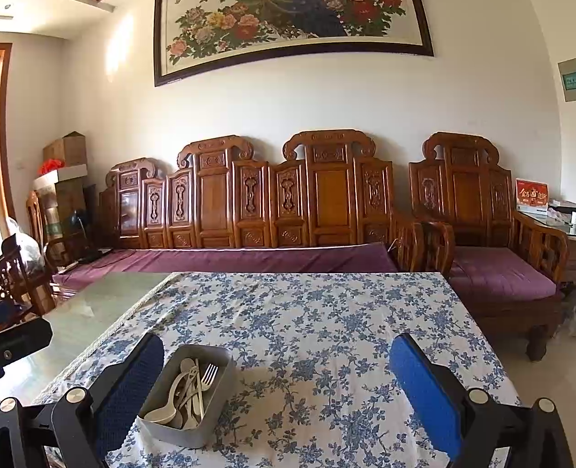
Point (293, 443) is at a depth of 0.337 m.
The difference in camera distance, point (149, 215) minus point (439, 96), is 0.438 m.
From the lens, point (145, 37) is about 1.533 m away.
